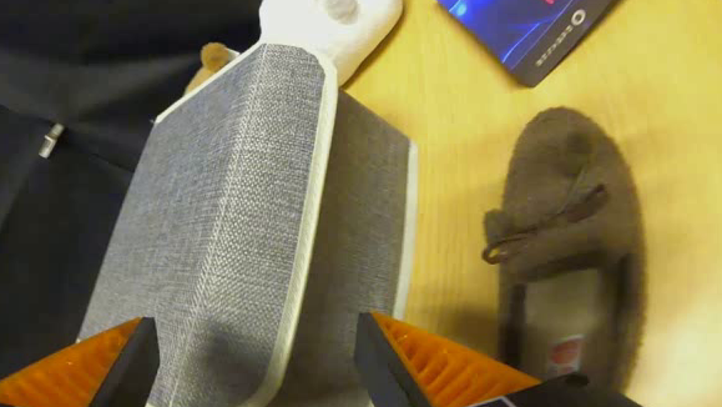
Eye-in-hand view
Would the wooden table at x=448, y=106 be more than 11 inches from the camera in this shot? True or false?
true
Would the grey fabric storage box at x=248, y=219 be more than 14 inches from the camera in this shot? True or false?
false
Would the point at x=449, y=219 be more than 6 inches from the camera in this shot? True or false?
true
